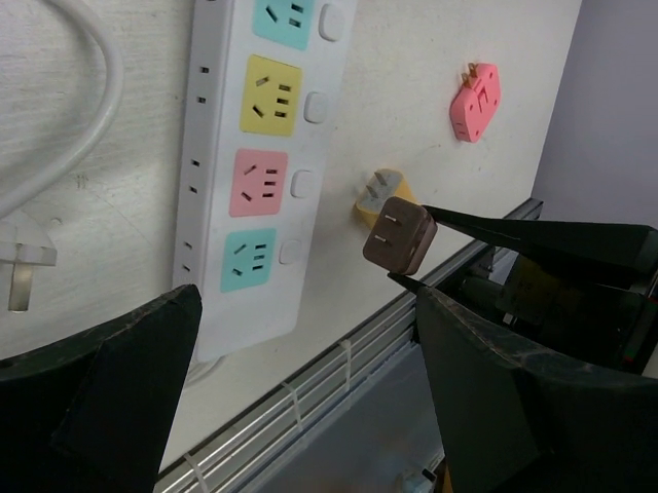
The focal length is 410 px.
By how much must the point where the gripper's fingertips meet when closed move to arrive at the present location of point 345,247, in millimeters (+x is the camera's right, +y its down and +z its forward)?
(26, -20, 187)

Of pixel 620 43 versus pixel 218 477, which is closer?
pixel 218 477

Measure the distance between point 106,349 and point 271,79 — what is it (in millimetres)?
147

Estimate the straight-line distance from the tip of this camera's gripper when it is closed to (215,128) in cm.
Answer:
8.8

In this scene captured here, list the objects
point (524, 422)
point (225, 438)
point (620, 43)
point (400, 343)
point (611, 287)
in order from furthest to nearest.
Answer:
point (620, 43) > point (400, 343) > point (225, 438) > point (611, 287) > point (524, 422)

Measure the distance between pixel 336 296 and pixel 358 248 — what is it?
4.6 cm

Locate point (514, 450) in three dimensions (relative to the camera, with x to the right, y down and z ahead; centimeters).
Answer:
(3.5, 3.7, 7.3)

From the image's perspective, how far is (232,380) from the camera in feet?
0.962

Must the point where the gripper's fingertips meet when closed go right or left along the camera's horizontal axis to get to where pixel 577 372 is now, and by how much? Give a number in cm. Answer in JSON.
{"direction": "right", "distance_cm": 5.0}

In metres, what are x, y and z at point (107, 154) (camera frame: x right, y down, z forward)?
(-0.095, -0.042, 0.177)

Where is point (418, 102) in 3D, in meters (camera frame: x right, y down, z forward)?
(0.082, -0.125, 0.339)

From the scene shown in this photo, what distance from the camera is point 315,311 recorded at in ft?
1.106

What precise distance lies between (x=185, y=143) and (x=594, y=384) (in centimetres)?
18.8

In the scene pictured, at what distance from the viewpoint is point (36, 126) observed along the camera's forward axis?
0.155 meters

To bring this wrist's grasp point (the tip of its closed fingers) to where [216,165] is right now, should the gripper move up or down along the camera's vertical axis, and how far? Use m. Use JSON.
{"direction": "up", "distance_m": 0.056}

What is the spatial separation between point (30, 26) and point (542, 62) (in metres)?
0.551

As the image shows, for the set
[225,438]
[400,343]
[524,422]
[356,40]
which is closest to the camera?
[524,422]

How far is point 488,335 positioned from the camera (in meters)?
0.095

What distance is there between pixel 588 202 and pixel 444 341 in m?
0.691

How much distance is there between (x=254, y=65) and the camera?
0.592 ft

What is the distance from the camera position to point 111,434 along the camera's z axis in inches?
3.49

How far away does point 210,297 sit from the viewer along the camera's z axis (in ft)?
0.687

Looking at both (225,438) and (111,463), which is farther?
(225,438)

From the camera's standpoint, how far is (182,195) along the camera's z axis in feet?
0.664

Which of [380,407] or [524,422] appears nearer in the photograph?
[524,422]

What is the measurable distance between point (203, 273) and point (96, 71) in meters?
0.099

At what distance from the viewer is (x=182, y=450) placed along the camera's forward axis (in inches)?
11.08
